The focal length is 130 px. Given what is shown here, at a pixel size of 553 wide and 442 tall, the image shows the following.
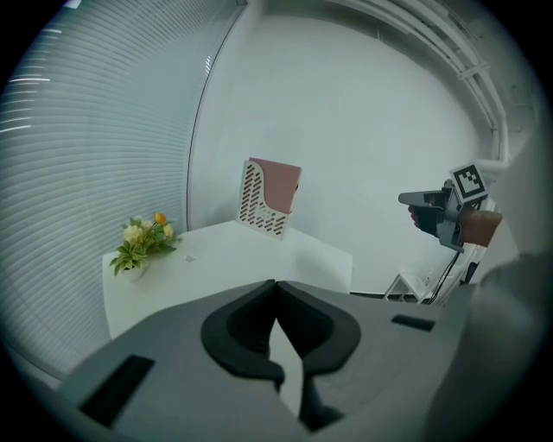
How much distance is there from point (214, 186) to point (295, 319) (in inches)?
38.91

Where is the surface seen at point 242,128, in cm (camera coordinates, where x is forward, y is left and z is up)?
(80.4, 24.4, 65.0)

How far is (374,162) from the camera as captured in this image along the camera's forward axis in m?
0.789

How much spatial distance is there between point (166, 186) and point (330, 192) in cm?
103.5

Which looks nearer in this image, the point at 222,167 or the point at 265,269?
the point at 265,269

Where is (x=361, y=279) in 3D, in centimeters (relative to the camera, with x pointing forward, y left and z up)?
(114.1, -88.1, -62.7)

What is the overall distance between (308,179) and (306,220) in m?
0.311

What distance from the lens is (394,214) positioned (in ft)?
2.907

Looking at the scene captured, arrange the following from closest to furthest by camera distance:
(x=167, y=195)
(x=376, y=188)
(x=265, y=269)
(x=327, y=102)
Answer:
(x=265, y=269) → (x=167, y=195) → (x=327, y=102) → (x=376, y=188)

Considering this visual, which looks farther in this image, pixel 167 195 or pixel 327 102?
pixel 327 102

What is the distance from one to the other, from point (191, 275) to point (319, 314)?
354 mm

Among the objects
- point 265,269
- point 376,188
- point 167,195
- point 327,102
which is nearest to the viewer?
point 265,269

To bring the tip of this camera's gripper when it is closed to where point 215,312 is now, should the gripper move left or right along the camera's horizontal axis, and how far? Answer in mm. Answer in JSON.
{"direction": "left", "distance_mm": 40}

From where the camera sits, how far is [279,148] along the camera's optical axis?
84.0 centimetres

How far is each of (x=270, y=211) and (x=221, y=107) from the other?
885mm

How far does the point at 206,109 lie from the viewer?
59.8 cm

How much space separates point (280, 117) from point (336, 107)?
0.413 metres

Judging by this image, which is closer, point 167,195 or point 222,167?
point 167,195

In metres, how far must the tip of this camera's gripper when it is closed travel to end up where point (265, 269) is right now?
0.303

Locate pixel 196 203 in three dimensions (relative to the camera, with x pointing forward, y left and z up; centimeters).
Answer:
(82.1, 55.7, 11.0)

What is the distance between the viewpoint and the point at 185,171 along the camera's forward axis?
659 millimetres

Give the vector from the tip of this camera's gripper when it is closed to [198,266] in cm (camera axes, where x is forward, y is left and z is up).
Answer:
(22.0, 23.3, -8.3)

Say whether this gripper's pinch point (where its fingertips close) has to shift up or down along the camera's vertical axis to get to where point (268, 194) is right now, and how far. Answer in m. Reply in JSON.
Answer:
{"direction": "up", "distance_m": 0.160}

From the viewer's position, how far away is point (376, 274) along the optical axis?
1.107 m

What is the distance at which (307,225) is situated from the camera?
3.265ft

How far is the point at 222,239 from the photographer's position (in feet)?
1.586

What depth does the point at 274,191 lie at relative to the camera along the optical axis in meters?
0.548
